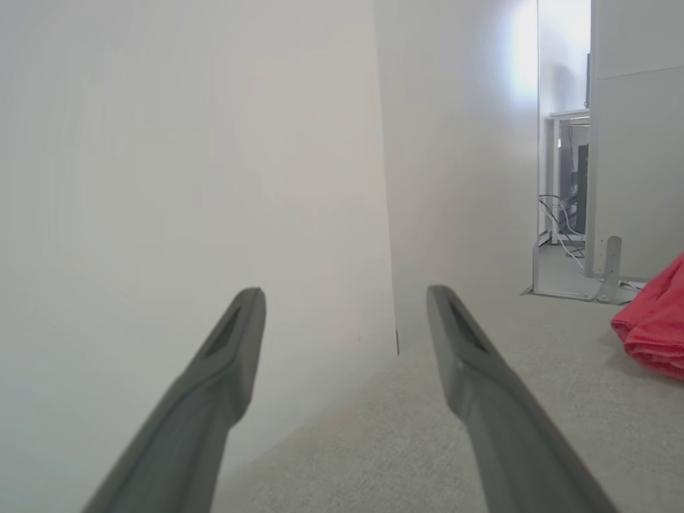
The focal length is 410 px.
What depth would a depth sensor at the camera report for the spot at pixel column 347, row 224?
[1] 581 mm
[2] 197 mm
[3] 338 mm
1
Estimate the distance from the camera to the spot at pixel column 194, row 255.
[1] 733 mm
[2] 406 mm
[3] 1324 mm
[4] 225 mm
2
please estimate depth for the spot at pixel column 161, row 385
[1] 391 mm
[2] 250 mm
1
